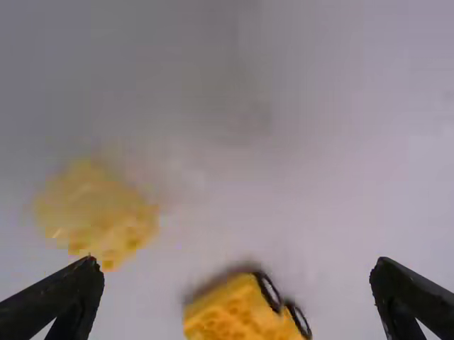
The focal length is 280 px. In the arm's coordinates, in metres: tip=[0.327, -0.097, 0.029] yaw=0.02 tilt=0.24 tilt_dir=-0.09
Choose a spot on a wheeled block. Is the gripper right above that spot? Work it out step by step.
Wheeled block: pixel (240, 311)
Spot straight below the gripper: (207, 188)
Error right in the image ≈ 0.013 m
Error up in the image ≈ -0.076 m
Image right, in the arm's axes = (cos(yaw), sin(yaw)) = (cos(0.02), sin(0.02)) = (1.000, 0.020)
Image up, in the arm's axes = (-sin(yaw), cos(yaw)) = (-0.020, 1.000)
Move = error right × image right + error up × image up = 0.013 × (1.000, 0.020) + (-0.076) × (-0.020, 1.000) = (0.015, -0.076) m
New position = tip + move = (0.327, -0.097) + (0.015, -0.076) = (0.342, -0.173) m
Distance to move = √(0.015² + (-0.076)²) = 0.077 m
Lined up (within 0.02 m)? 0.077 ≥ 0.02, so no
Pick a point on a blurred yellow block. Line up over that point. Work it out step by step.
Blurred yellow block: pixel (99, 217)
Spot straight below the gripper: (207, 188)
Error right in the image ≈ -0.050 m
Error up in the image ≈ 0.001 m
Image right, in the arm's axes = (cos(yaw), sin(yaw)) = (cos(0.02), sin(0.02)) = (1.000, 0.020)
Image up, in the arm's axes = (-sin(yaw), cos(yaw)) = (-0.020, 1.000)
Move = error right × image right + error up × image up = -0.050 × (1.000, 0.020) + 0.001 × (-0.020, 1.000) = (-0.050, 0.000) m
New position = tip + move = (0.327, -0.097) + (-0.050, 0.000) = (0.277, -0.097) m
Distance to move = √((-0.050)² + 0.000²) = 0.050 m
Lined up before the move (within 0.02 m)? 0.050 ≥ 0.02, so no
